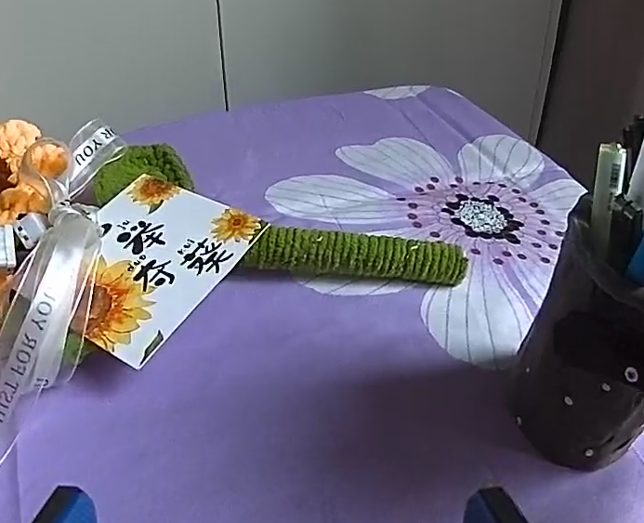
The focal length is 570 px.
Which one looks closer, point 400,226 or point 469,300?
point 469,300

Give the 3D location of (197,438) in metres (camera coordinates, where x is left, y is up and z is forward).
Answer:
(0.053, -0.074, 0.229)

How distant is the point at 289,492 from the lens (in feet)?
0.689

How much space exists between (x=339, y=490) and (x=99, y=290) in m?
0.145

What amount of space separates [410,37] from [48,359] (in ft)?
2.173

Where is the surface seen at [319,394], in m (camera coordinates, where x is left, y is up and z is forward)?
(0.001, -0.059, 0.250)

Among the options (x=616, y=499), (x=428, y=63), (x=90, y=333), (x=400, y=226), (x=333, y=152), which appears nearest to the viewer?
(x=616, y=499)

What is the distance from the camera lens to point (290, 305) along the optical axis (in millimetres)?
295

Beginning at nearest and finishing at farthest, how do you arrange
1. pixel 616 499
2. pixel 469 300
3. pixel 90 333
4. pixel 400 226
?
pixel 616 499, pixel 90 333, pixel 469 300, pixel 400 226

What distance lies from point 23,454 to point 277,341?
0.132 meters

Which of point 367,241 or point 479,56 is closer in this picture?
point 367,241

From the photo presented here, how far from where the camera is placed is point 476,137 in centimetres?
45.3

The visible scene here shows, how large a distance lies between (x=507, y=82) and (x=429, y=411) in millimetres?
747

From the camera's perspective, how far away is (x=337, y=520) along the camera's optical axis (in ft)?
0.661

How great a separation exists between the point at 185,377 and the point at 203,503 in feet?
0.220

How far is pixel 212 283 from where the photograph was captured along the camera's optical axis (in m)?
0.269

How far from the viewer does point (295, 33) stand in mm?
670

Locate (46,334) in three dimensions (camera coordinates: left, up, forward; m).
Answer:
(0.118, -0.029, 0.224)

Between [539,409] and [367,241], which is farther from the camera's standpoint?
[367,241]

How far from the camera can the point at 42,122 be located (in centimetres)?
59.4

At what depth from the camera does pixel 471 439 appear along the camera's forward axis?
0.761 ft

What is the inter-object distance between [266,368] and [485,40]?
0.703 m

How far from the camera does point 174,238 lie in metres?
0.288
